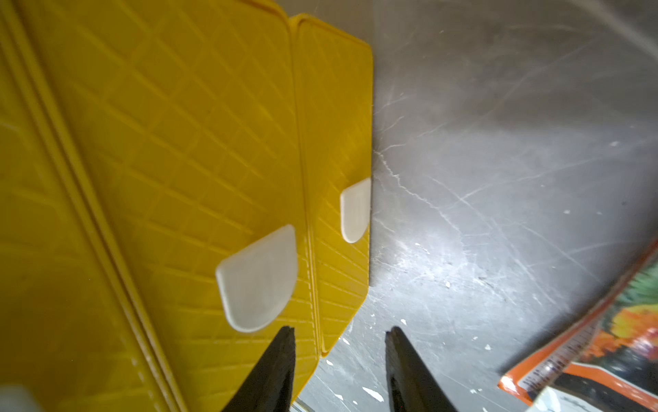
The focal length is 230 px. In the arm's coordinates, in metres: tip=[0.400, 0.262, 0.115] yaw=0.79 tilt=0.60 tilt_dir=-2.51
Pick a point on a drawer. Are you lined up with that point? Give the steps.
Drawer: at (64, 214)
Going straight down, the gripper lands at: (411, 233)
Error right in the image ≈ -0.038 m
Error up in the image ≈ 0.061 m
Image right, in the arm's axes = (cos(yaw), sin(yaw)) = (cos(0.79), sin(0.79)) = (0.704, 0.710)
Image up, in the arm's axes = (-sin(yaw), cos(yaw)) = (-0.710, 0.704)
Move = error right × image right + error up × image up = -0.038 × (0.704, 0.710) + 0.061 × (-0.710, 0.704) = (-0.070, 0.016) m
Target = tip + move = (0.400, 0.262) + (-0.070, 0.016) = (0.330, 0.278) m
Distance to move = √((-0.070)² + 0.016²) = 0.072 m
Lined up (within 0.02 m)? 0.072 ≥ 0.02, so no
